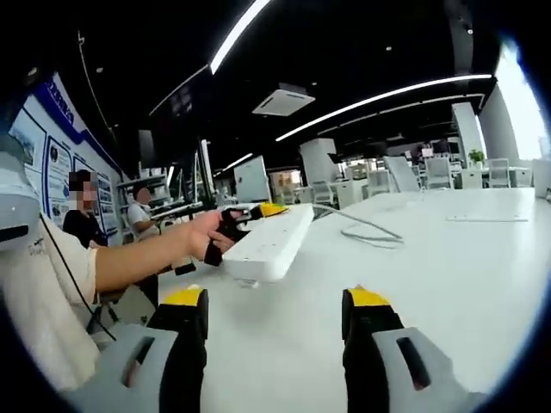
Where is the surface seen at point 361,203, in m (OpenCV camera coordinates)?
(0.415, -0.029, 0.806)

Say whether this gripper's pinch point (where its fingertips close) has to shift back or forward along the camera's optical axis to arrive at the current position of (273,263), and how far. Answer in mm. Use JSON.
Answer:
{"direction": "forward", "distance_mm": 25}

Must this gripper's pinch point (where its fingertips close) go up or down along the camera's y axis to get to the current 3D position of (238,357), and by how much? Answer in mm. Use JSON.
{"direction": "down", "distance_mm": 80}

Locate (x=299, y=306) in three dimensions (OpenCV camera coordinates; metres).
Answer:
(0.029, 0.116, 0.193)

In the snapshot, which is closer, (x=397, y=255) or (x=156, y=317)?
(x=156, y=317)

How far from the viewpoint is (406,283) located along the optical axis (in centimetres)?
17.1

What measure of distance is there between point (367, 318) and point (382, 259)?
0.23m

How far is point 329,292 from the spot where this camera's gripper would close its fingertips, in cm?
11.4

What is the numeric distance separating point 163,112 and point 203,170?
498mm

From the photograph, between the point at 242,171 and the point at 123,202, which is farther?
the point at 123,202

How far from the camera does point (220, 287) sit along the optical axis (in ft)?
0.88

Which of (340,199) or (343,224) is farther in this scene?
(340,199)

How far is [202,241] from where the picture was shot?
0.31m

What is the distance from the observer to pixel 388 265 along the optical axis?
0.753ft

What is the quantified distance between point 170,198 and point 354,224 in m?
4.60

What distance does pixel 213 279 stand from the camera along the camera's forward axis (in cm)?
30.5

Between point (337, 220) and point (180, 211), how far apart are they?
2.241ft

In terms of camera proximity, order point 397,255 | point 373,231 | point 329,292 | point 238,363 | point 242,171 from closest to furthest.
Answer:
1. point 238,363
2. point 329,292
3. point 397,255
4. point 373,231
5. point 242,171

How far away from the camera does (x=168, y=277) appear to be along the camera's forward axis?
32.9 centimetres

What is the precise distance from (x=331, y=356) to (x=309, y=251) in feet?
0.86

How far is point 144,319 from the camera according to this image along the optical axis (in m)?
1.07

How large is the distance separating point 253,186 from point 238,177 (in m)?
0.50

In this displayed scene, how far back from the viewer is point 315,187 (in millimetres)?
4034

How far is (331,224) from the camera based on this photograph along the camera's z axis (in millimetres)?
546

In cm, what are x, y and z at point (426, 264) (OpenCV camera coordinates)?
(22.6, 8.2, 19.0)

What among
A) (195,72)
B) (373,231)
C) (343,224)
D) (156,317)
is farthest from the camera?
(195,72)

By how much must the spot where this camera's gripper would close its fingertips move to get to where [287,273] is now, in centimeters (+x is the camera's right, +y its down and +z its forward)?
(0.9, 5.1, 16.2)
